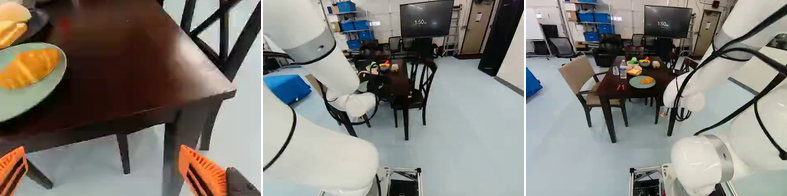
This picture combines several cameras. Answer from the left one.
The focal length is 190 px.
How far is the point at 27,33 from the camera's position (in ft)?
1.678

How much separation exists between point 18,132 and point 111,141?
0.790 meters

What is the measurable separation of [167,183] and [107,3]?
59.6 cm

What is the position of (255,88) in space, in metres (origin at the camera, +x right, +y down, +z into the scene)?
(0.711, -0.052, 1.243)

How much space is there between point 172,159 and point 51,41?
1.410 ft

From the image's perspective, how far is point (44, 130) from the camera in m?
0.282

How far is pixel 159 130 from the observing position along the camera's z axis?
109.0 cm

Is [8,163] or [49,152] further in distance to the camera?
[49,152]

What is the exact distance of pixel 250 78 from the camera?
4.283 ft

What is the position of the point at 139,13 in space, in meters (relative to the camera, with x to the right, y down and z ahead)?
(0.020, -0.222, 0.540)

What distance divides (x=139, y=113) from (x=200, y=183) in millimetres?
158

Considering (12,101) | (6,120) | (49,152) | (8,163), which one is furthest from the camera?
(49,152)

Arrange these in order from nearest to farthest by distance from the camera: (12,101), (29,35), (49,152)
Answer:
(12,101), (29,35), (49,152)

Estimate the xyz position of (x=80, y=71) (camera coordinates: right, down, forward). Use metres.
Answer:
(-0.102, -0.052, 0.385)

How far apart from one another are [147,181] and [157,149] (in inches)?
7.08

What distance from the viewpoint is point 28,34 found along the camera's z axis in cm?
50.7

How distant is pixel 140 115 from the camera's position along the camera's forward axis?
0.978 ft

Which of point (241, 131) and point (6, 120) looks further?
point (241, 131)

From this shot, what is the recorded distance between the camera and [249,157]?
0.937 m

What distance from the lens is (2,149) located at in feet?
0.899

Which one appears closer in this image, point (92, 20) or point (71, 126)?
point (71, 126)

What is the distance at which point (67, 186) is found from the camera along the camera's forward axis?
0.868 metres

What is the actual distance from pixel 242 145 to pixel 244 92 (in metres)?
0.372
